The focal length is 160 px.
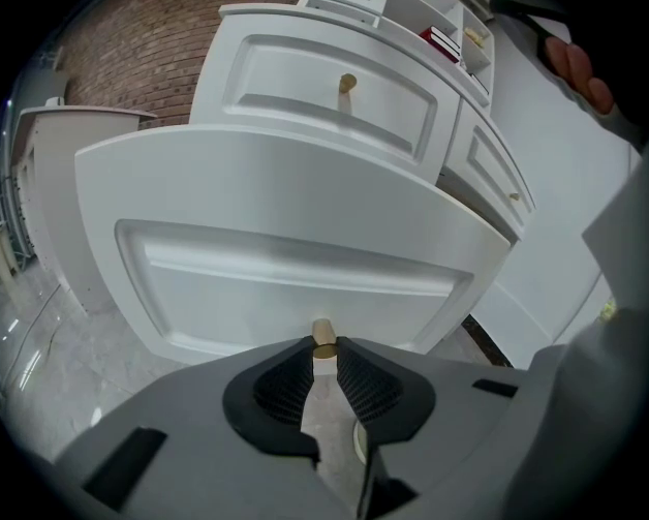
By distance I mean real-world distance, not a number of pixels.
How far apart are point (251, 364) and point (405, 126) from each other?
306mm

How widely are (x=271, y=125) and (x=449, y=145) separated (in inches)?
10.91

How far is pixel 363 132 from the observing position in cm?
17.0

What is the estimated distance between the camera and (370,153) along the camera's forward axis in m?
0.183

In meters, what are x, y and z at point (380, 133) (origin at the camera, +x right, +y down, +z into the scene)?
(0.077, -0.173, 0.173)

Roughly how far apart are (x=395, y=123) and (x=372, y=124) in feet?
0.118

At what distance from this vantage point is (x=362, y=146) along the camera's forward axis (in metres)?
0.176

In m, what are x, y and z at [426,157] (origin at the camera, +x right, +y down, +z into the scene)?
(0.161, -0.162, 0.195)

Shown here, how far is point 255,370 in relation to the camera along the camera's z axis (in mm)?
61

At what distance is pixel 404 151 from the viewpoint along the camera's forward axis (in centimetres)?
18.9

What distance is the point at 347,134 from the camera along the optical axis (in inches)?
6.61

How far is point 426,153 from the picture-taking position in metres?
0.192

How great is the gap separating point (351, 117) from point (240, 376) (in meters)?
0.265

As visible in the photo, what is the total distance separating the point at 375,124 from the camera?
164mm

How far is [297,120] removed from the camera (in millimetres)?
150

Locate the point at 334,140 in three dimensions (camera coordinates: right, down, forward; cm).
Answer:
(1.2, -15.0, 16.7)

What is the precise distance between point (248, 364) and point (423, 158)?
0.315 m
